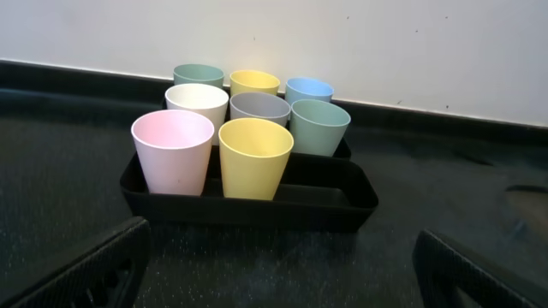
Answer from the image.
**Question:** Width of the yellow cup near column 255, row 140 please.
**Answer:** 6.2 cm

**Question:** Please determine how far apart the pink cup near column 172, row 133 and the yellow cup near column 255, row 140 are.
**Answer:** 8.8 cm

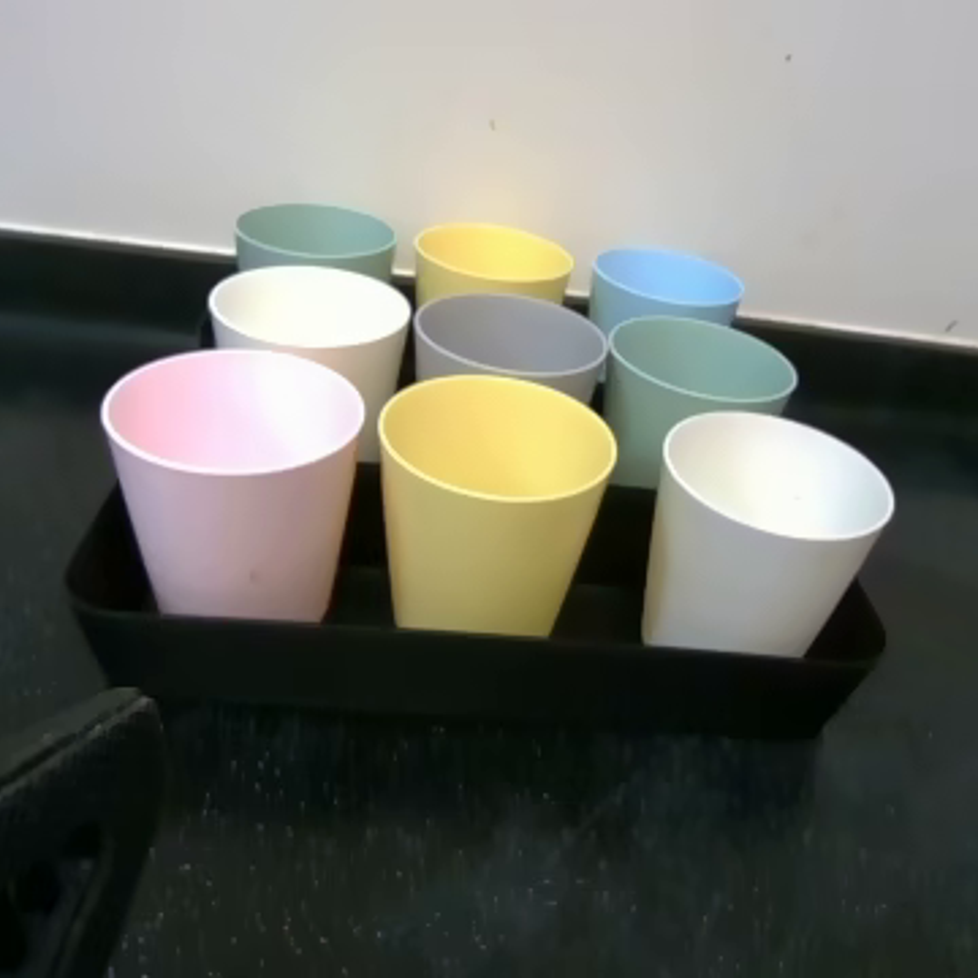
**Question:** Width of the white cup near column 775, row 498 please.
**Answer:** 6.3 cm

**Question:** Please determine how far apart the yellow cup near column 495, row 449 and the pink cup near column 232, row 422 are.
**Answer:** 8.8 cm

